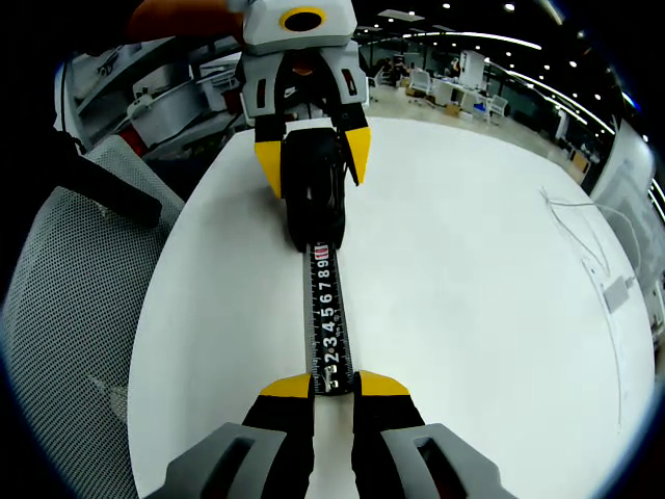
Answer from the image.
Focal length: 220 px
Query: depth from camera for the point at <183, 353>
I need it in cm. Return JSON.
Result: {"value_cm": 12.6}
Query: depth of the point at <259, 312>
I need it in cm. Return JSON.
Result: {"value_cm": 14.7}
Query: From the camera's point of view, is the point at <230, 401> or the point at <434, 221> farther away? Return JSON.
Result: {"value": "point at <434, 221>"}
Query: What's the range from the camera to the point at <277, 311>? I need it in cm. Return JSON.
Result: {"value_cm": 14.7}
